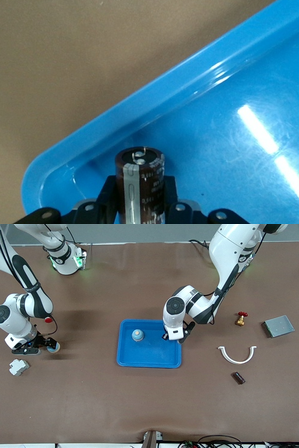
What's the camera depth reading for the point at [160, 154]? Round it. Answer: 14cm
What depth would a depth sensor at the camera report for the point at [293, 125]? Round it. Answer: 16cm
Which is closest to the camera between the point at [52, 16] and the dark brown electrolytic capacitor at pixel [139, 189]? Answer: the dark brown electrolytic capacitor at pixel [139, 189]
I'd like the distance from the camera to the point at [126, 45]. Round it. Answer: 16cm
i need the depth for the point at [244, 69]
Round it. Answer: 15cm
From where this photo was taken, how far away is the point at [167, 56]? Round it. Answer: 16cm
Work out how far the point at [209, 89] is from the camera's viewpoint. Round it. Answer: 16cm
Distance of the point at [244, 69] relative to the point at [160, 154]? Round it. Answer: 8cm
